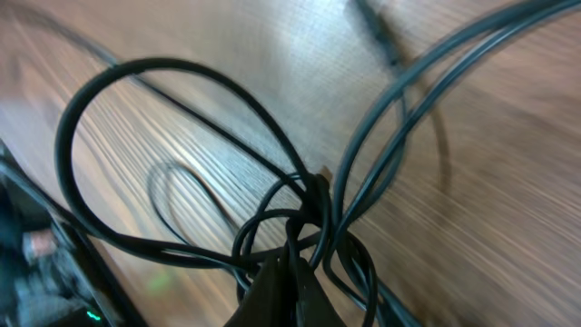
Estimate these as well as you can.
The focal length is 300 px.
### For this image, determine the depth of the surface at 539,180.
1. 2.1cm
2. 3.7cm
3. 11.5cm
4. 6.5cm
3

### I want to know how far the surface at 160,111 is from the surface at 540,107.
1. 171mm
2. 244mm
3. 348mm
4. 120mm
2

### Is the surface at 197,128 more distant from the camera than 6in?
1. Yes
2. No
1

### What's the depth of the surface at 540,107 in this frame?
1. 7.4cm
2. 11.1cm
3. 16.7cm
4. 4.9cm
2

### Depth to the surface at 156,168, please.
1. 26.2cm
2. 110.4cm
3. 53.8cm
1

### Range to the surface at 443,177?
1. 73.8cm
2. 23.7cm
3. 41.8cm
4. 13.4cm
4

